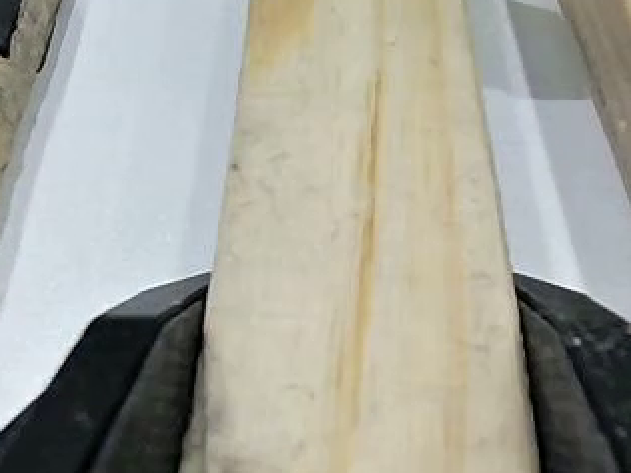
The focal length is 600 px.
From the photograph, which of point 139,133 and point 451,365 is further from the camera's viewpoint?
point 139,133

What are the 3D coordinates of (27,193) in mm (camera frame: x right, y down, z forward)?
(-52, -8, 118)

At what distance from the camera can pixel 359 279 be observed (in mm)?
81

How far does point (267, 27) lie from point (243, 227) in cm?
4.0

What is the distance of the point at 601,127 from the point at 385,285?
0.063m

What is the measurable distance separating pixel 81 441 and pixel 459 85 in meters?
0.073

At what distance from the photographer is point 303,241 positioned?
3.37 inches

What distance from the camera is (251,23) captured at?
0.354 ft

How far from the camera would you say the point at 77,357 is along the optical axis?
0.227ft

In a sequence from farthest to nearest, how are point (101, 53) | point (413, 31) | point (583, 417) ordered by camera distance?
point (101, 53), point (413, 31), point (583, 417)

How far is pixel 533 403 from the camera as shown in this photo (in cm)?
7.2

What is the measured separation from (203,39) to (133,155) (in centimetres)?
3.4

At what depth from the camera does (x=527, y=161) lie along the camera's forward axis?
0.111 metres

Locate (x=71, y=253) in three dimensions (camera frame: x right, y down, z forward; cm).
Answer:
(-4.2, 0.3, 11.0)

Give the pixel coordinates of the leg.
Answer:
(359,189)

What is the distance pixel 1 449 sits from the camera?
0.198 feet

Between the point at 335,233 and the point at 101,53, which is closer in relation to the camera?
the point at 335,233

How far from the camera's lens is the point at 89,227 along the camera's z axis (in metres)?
0.112
